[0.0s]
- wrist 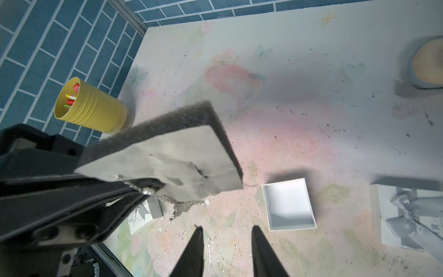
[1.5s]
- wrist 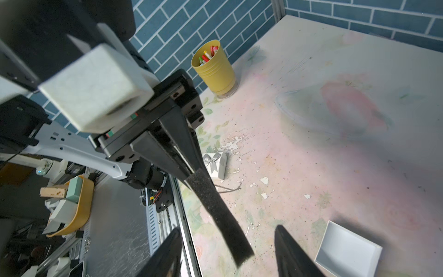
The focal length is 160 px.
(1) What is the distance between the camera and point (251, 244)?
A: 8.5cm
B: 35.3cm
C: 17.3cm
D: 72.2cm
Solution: B
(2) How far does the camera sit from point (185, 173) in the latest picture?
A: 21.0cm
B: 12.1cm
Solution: B
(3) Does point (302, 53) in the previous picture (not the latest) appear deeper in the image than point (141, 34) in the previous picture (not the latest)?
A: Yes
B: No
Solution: B
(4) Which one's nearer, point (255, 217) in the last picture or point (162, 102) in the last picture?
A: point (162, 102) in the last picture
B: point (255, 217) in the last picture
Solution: A
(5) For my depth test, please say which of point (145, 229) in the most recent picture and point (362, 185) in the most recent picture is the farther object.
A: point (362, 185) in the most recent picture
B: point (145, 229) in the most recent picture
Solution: B
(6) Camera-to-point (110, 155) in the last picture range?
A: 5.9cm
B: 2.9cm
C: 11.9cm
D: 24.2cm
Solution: C
